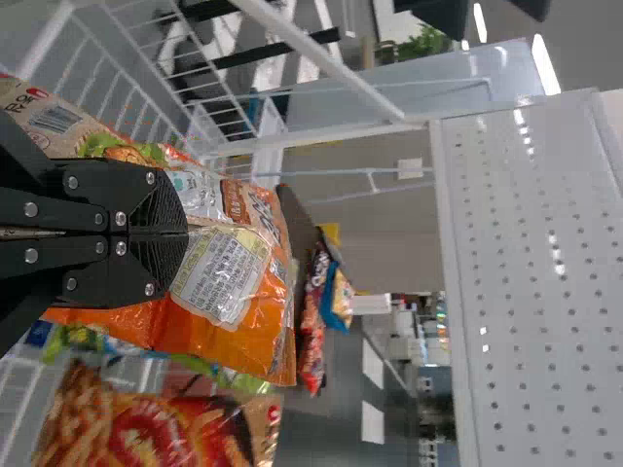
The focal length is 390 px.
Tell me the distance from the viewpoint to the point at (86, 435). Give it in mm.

313 mm.

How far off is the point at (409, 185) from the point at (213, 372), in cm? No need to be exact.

157 cm.

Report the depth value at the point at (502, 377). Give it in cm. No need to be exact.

33 cm.

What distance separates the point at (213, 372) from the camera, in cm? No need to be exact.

38 cm.

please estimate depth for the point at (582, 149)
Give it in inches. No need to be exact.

16 in.

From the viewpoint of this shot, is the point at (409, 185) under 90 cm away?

No.

